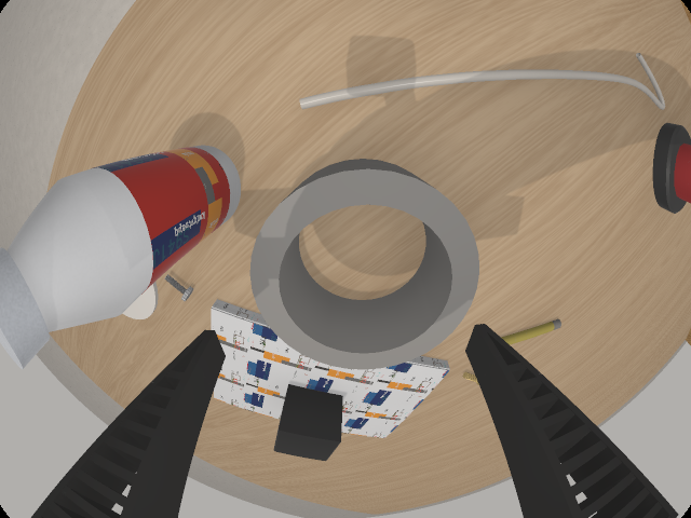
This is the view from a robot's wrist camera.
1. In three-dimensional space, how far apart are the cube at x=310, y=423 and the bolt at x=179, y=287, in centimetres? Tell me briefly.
Roughly 13.9 centimetres in a straight line.
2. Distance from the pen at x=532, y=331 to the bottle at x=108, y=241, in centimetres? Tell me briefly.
Around 26.3 centimetres.
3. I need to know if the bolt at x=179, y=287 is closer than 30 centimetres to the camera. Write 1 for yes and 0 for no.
1
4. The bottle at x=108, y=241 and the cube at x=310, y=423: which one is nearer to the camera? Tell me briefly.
The bottle, by the look of it.
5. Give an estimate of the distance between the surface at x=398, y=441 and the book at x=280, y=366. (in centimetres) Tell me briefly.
Roughly 20.2 centimetres.
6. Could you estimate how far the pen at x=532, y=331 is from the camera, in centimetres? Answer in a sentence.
I'd say 17.7 centimetres.
